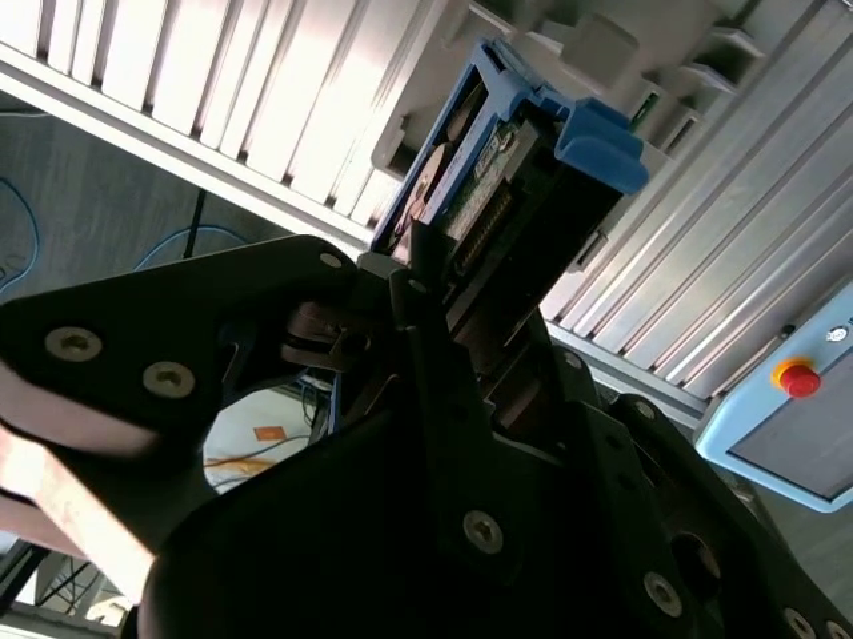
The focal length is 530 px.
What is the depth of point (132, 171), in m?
1.28
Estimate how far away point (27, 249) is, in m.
1.40
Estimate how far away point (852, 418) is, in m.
0.51
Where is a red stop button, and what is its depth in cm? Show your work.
Pixel: (797, 380)
Endpoints: (787, 368), (812, 393)
Size in pixels = √((812 - 787)² + (393 - 368)²) = 35 px
Actual size ≈ 3.0 cm
Distance = focal length × actual size / size in pixels = 530 × 3.0 / 35 = 45.4 cm
